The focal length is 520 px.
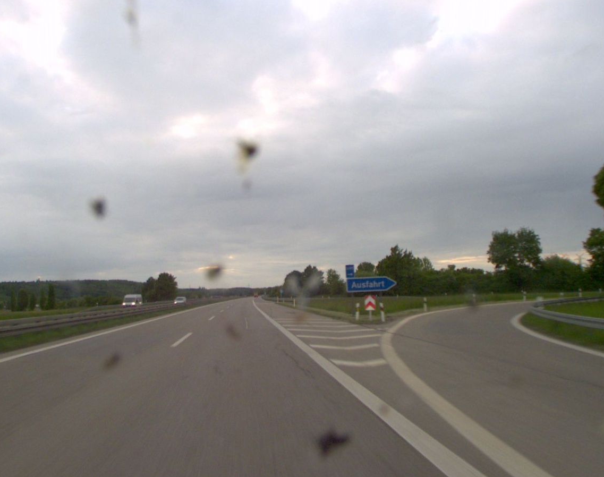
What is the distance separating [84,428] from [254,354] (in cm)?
768

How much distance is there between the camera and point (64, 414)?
20.3 ft

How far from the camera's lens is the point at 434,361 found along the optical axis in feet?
37.3

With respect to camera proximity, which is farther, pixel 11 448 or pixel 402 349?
pixel 402 349

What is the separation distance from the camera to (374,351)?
13.4 meters

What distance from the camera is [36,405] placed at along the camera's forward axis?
665cm

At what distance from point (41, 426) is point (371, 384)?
5.16 metres

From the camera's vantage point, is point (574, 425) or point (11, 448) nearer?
point (11, 448)

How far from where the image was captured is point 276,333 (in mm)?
20224

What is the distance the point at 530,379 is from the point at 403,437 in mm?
4559

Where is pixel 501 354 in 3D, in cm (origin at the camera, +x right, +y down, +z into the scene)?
(463, 279, 1283)

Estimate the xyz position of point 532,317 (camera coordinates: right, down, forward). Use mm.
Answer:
(11111, 3991, 26908)

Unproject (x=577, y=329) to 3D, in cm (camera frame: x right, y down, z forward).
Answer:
(878, 301, 1789)

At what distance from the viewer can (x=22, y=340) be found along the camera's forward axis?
16241 millimetres

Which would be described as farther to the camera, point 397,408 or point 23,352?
point 23,352

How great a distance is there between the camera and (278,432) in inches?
216

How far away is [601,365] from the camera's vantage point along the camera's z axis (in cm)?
1100

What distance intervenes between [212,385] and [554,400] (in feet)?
16.5

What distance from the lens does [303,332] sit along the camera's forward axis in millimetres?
19981

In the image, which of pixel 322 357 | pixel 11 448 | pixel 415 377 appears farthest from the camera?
pixel 322 357

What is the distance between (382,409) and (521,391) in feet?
8.12

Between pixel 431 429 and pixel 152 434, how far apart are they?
3.08 m

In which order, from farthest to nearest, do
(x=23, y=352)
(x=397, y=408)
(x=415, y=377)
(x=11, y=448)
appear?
(x=23, y=352) > (x=415, y=377) > (x=397, y=408) > (x=11, y=448)
